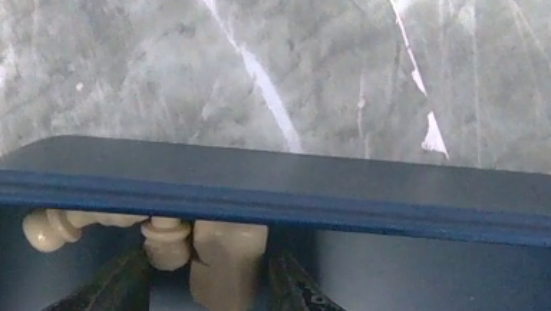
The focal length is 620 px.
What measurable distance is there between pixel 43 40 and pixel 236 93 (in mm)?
47

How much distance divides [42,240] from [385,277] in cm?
8.4

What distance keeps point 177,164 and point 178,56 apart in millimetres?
39

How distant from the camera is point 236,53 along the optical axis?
0.149 metres

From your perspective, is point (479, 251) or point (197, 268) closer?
point (197, 268)

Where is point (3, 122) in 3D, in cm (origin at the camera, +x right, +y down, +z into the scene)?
(-6.6, -0.8, 14.6)

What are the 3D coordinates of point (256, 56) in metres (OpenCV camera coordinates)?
(-0.005, -0.023, 0.150)

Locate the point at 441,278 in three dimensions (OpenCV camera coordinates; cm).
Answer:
(4.2, 3.1, 15.9)

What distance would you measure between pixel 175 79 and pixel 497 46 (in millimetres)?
78

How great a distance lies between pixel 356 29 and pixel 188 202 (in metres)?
0.074

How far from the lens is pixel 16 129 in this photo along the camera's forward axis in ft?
0.480

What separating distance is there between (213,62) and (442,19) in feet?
0.183

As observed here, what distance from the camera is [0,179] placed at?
95mm

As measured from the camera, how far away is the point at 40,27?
143mm

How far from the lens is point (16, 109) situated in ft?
0.477

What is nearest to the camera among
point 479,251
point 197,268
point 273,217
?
point 273,217

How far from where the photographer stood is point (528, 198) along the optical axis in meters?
0.119

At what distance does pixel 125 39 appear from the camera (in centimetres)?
14.6

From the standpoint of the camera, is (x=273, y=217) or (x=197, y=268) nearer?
(x=273, y=217)

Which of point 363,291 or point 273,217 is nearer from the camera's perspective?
point 273,217

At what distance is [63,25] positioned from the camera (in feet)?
0.472

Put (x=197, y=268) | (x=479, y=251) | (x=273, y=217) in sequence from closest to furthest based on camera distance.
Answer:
(x=273, y=217) < (x=197, y=268) < (x=479, y=251)

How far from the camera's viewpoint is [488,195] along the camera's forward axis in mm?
117
